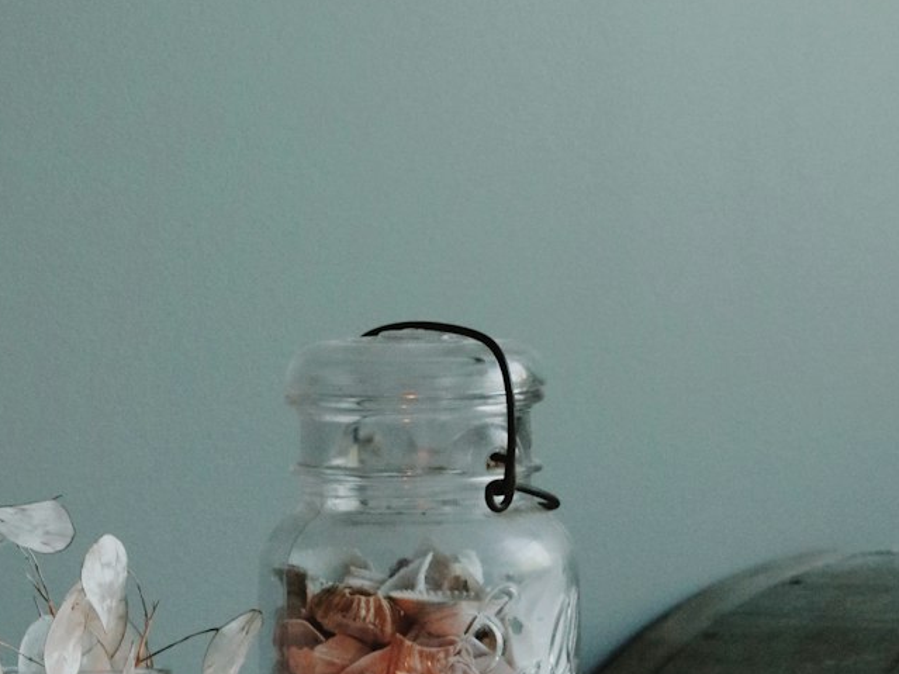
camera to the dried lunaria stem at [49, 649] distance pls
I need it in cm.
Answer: about 104.1 centimeters
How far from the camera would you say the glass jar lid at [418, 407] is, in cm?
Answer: about 111.7 centimeters
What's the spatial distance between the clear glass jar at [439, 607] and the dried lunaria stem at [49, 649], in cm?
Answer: about 12.3 centimeters
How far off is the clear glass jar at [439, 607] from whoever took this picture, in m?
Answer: about 1.073 meters
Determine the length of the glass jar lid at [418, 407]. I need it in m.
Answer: about 0.078 meters
